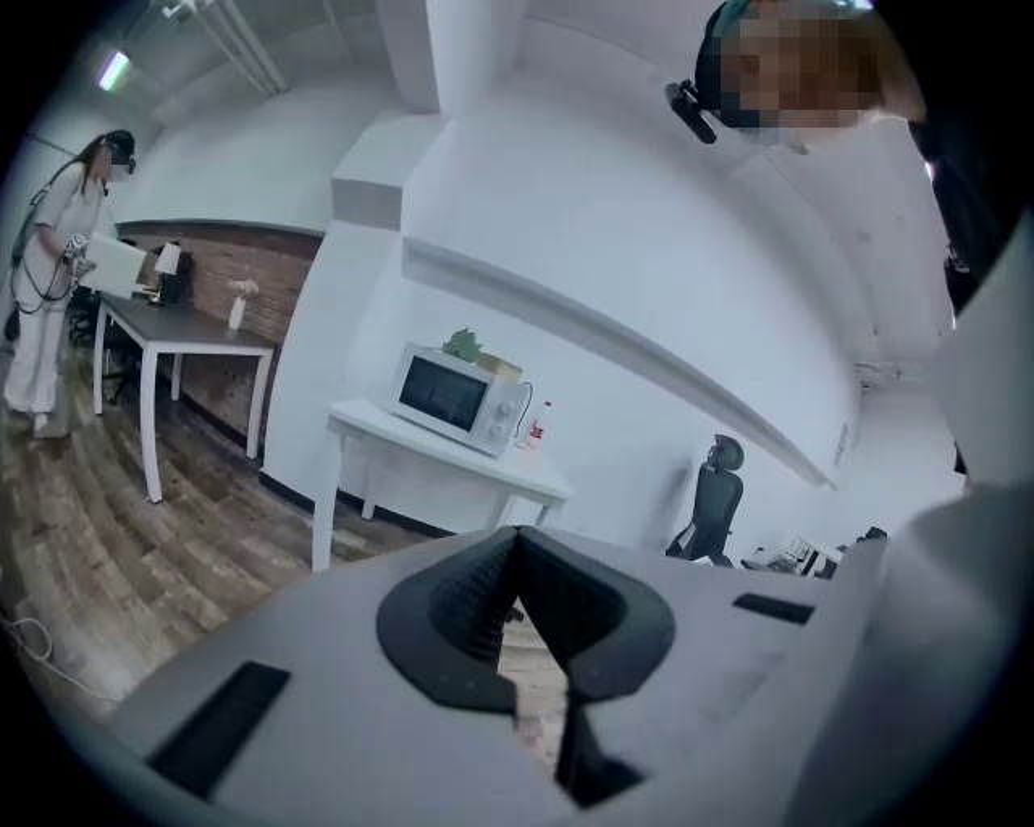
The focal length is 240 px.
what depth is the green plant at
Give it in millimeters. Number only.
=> 889
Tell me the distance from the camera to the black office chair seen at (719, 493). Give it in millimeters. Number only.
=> 1041
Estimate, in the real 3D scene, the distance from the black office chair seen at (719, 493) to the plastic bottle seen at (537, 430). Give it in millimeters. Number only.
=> 1059
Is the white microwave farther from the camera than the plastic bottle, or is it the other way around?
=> plastic bottle
